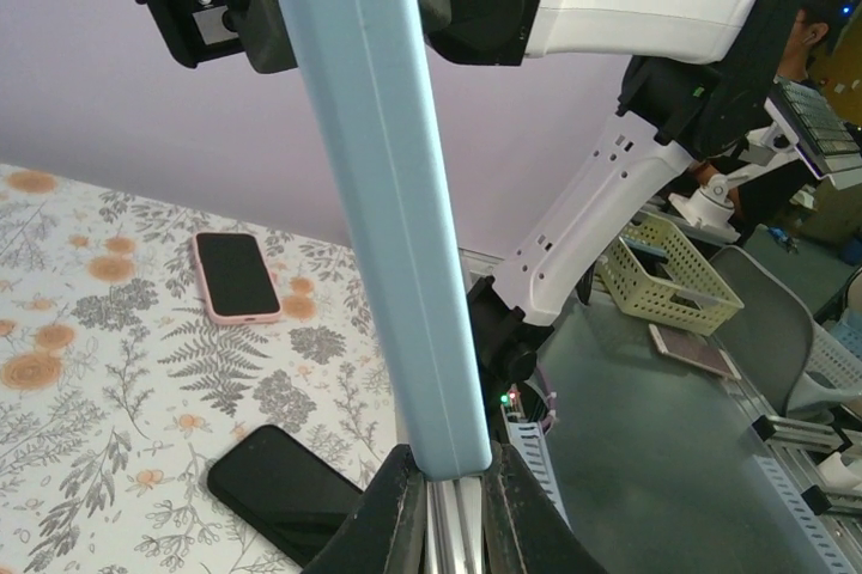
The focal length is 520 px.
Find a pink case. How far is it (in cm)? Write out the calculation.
Pixel: (235, 275)
Edges: (200, 285), (268, 269)
Size in pixels = sqrt((268 - 200)^2 + (285 - 269)^2) = 70 px
True size: about 7.7 cm
Distance from the camera = focal length * true size / size in pixels = 520 * 7.7 / 70 = 57.2 cm
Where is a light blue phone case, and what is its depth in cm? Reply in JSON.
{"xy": [384, 215], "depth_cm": 6.1}
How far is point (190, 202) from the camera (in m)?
0.722
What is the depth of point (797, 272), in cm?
379.1
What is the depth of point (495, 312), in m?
0.486
